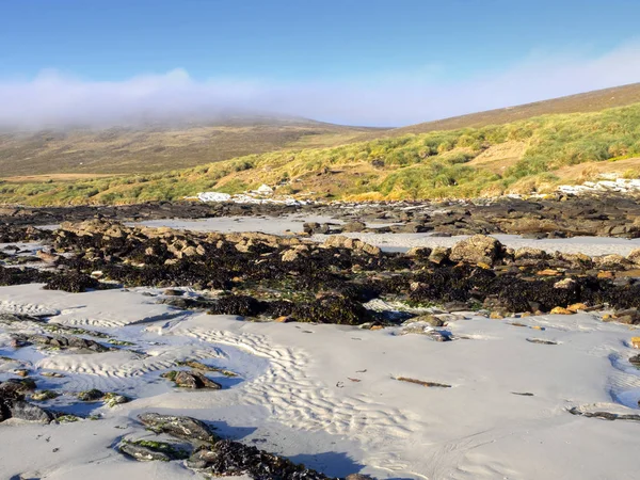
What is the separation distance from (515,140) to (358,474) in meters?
40.7

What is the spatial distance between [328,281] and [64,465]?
7.73 metres

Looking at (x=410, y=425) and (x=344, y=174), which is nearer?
(x=410, y=425)

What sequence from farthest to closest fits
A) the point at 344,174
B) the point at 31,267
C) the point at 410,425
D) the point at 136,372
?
the point at 344,174
the point at 31,267
the point at 136,372
the point at 410,425

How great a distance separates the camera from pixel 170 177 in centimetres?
5722

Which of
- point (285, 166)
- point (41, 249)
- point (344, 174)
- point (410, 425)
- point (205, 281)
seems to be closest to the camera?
point (410, 425)

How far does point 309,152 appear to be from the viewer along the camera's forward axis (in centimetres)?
5569

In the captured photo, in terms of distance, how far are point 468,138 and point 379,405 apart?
41845 mm

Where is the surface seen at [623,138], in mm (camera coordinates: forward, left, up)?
(33781, -17463, 5862)

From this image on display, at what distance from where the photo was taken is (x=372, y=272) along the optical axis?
12.9 m

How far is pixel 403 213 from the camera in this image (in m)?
24.1

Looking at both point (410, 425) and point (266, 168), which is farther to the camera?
point (266, 168)

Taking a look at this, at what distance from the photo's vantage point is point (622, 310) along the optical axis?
8.66 meters

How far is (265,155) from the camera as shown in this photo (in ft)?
199

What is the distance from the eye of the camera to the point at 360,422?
15.8 ft

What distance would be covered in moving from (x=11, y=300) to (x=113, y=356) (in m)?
4.57

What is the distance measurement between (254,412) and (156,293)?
5.95 meters

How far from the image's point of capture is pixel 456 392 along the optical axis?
5430 millimetres

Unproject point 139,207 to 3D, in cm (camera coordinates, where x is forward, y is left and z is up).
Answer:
(3600, 1109, 200)

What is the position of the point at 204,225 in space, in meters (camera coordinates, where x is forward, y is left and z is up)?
(25.39, 5.01, 0.62)

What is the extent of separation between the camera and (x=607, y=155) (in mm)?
31875

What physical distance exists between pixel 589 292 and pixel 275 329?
5359 mm

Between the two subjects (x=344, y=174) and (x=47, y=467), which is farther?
(x=344, y=174)
